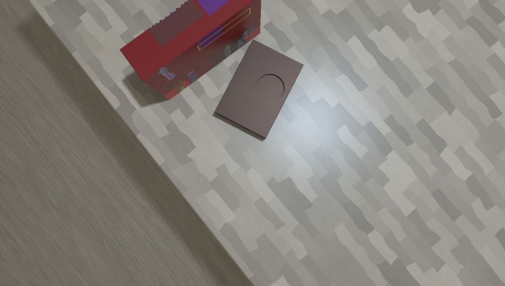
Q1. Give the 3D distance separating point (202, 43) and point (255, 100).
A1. Approx. 10.3 cm

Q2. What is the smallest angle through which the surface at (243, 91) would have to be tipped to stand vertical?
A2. Approx. 90 degrees

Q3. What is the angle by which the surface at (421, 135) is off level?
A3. Approx. 0 degrees

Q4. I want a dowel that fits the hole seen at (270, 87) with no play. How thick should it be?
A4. Approx. 3.8 cm

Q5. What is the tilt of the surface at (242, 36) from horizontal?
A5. Approx. 90 degrees

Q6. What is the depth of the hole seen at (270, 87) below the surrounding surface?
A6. Approx. 0.4 cm

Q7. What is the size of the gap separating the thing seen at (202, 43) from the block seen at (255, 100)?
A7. Approx. 0.7 cm

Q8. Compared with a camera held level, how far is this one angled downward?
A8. Approx. 87 degrees

